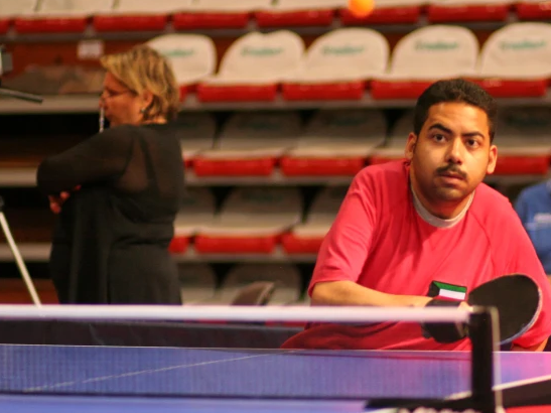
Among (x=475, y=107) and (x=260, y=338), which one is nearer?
(x=475, y=107)

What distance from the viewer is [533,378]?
3.62 metres

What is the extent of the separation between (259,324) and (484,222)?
331 centimetres

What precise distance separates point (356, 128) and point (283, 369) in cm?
994

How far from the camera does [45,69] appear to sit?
562 inches

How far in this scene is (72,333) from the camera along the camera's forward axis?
7385 mm

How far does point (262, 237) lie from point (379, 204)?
806cm

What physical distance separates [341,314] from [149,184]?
171 inches

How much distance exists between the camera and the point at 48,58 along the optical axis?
15.4 meters

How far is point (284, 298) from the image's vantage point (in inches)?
523

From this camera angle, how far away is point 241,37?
14.8 metres

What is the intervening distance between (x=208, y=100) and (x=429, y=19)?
1.56 m

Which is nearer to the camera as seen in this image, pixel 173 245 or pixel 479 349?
pixel 479 349

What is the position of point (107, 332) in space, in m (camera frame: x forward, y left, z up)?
(7.42, 0.58, -0.44)

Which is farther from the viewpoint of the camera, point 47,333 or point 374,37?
point 374,37

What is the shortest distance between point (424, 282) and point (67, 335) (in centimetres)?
263

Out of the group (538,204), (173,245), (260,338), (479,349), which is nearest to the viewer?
(479,349)

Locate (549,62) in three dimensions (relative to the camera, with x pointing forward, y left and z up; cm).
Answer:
(1317, -168, 88)

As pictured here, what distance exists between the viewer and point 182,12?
48.7ft

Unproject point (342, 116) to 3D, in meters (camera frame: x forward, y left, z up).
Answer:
(14.13, -0.44, 0.59)

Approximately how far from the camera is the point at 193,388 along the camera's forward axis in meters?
3.69

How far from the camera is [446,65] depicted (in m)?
13.3

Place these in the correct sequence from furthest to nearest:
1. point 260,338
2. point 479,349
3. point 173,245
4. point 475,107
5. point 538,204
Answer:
point 173,245 > point 538,204 > point 260,338 > point 475,107 > point 479,349
